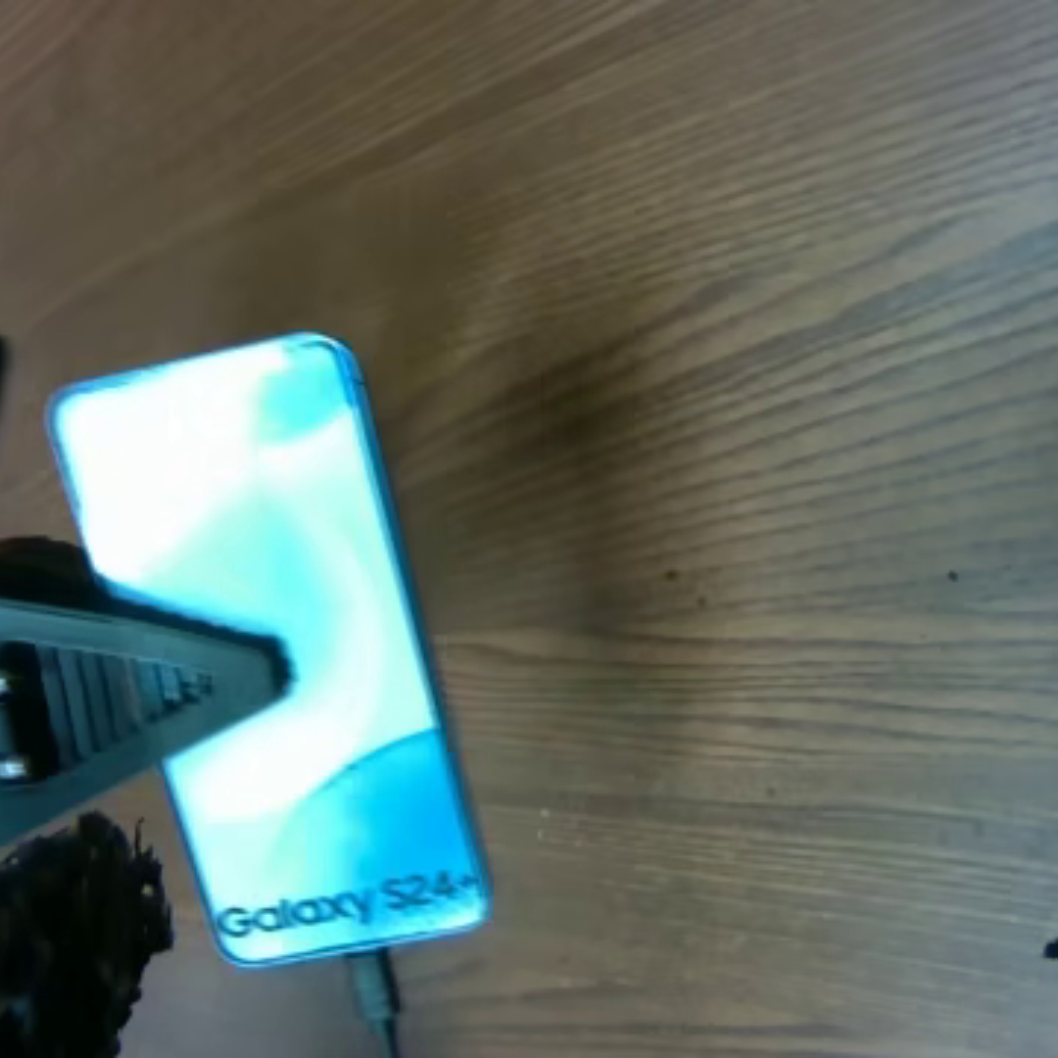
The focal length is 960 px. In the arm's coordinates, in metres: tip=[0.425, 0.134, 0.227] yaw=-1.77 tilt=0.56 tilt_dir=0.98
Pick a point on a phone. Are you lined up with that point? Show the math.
Phone: at (213, 445)
Going straight down, the gripper lands at: (1016, 492)
Gap right in the picture ~ -0.161 m
Gap up in the picture ~ 0.023 m
Picture right, in the arm's axes = (cos(yaw), sin(yaw)) = (cos(-1.77), sin(-1.77)) = (-0.198, -0.980)
Picture up, in the arm's axes = (-sin(yaw), cos(yaw)) = (0.980, -0.198)
Move = gap right * picture right + gap up * picture up = -0.161 * (-0.198, -0.980) + 0.023 * (0.980, -0.198) = (0.054, 0.153) m
New position = tip + move = (0.425, 0.134) + (0.054, 0.153) = (0.479, 0.287) m
Distance to move = sqrt(0.054**2 + 0.153**2) = 0.162 m
Lined up (within 0.02 m)? 0.162 >= 0.02, so no
